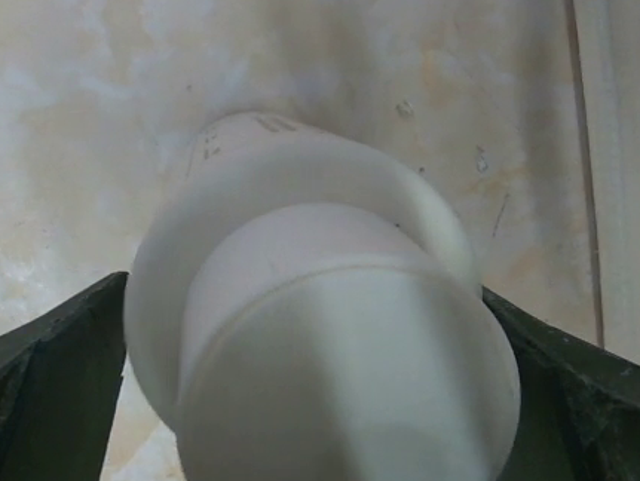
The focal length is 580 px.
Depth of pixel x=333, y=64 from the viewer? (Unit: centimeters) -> From where the picture was taken, pixel x=333, y=64 is about 21.7 cm away.
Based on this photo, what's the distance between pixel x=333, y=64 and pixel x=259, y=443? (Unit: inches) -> The estimated distance from pixel x=259, y=443 to pixel x=333, y=64 is 6.7 in.
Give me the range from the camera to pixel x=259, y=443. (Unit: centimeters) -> From the lens, pixel x=259, y=443 is about 7.3 cm away.
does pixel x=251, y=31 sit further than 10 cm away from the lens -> yes
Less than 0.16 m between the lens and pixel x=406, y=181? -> yes
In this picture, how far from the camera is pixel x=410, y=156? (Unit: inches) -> In camera coordinates, pixel x=410, y=156 has a depth of 9.1 in.
